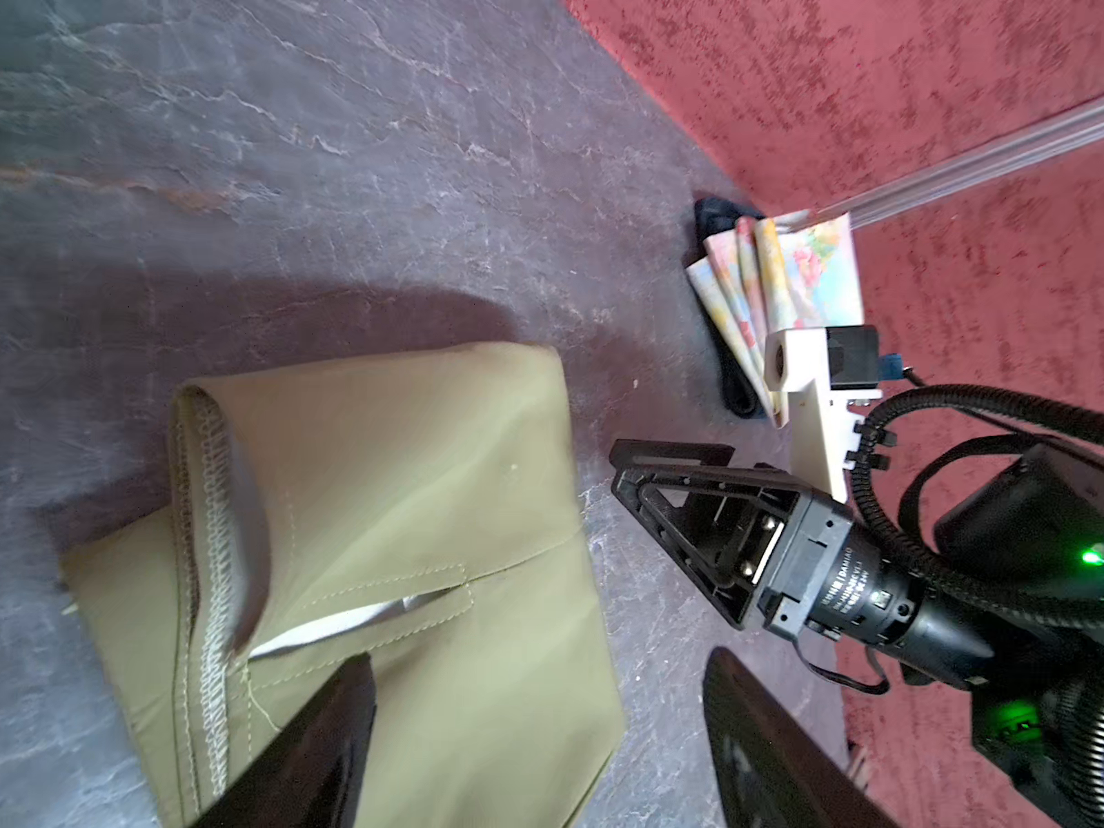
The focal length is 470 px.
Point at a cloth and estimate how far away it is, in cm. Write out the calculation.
Location: (408, 472)
Endpoints: (95, 642), (592, 573)
Size in the image = sqrt((592 - 95)^2 + (642 - 573)^2) = 502 px
True size ≈ 19.8 cm
Depth = focal length * true size / size in the image = 470 * 19.8 / 502 = 18.5 cm
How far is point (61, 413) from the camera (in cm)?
14.3
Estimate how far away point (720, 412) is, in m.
0.479
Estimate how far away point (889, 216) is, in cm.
68.9
